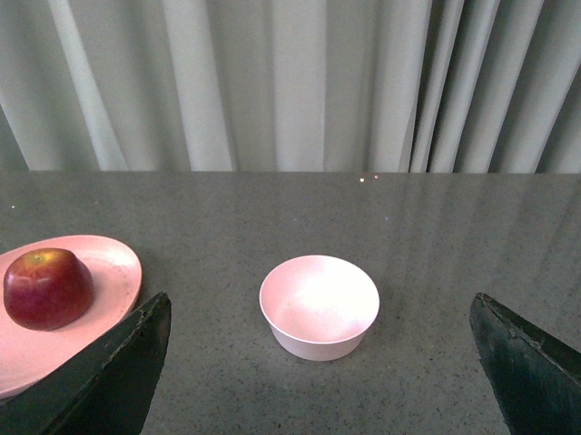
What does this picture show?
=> A robot gripper's view of a dark tabletop with a pale pink bowl in the middle and a dark red, round fruit on a pink plate at the left.
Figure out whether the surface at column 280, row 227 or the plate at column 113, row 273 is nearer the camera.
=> plate at column 113, row 273
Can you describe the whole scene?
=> A pale pink bowl sits on a dark grey surface, and to its left is a pink plate holding a dark red, round fruit. Light grey curtains hang behind the surface. Two dark gripper fingers reach in from the lower left and lower right.
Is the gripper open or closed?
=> It is open.
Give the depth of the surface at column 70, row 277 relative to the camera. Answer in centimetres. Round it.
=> 39
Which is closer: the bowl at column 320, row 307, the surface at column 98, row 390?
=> surface at column 98, row 390
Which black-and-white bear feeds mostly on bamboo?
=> The giant panda feeds mostly on bamboo.
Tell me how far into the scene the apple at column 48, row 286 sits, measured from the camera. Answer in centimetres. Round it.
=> 37
